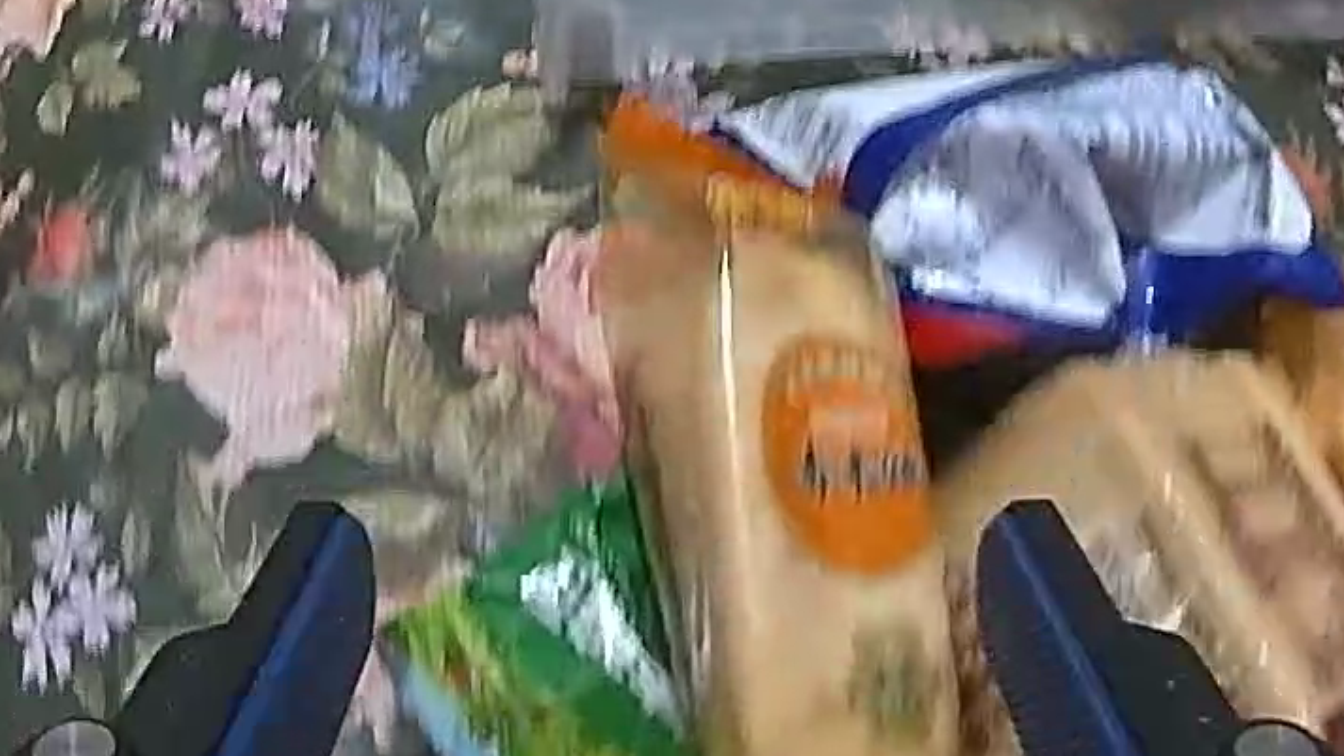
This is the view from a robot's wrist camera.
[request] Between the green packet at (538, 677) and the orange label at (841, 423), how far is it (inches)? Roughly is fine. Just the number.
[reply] 2
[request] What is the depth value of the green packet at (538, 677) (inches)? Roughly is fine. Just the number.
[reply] 5
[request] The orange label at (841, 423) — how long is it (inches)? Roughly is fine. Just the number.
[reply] 1
